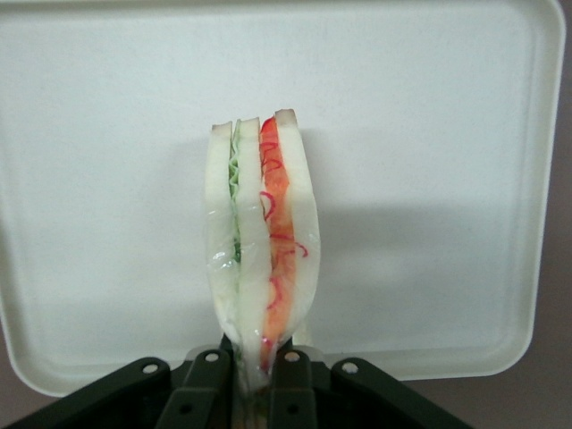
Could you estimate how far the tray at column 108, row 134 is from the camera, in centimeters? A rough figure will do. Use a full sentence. The tray at column 108, row 134 is at a depth of 23 centimeters.
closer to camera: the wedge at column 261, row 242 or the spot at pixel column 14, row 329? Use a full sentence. In the comparison between the wedge at column 261, row 242 and the spot at pixel column 14, row 329, the closer to the camera is the wedge at column 261, row 242.
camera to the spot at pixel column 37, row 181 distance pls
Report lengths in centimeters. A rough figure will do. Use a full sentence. The distance from the camera to the spot at pixel column 37, row 181 is 23 centimeters.
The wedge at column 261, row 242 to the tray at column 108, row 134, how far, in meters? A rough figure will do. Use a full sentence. The actual distance between the wedge at column 261, row 242 and the tray at column 108, row 134 is close to 0.16 meters.
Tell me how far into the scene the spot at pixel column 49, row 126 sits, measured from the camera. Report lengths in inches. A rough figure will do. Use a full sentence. Along the camera's viewing axis, the spot at pixel column 49, row 126 is 9 inches out.
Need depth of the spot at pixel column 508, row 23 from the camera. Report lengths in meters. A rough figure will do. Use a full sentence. In camera coordinates, the spot at pixel column 508, row 23 has a depth of 0.22 meters.
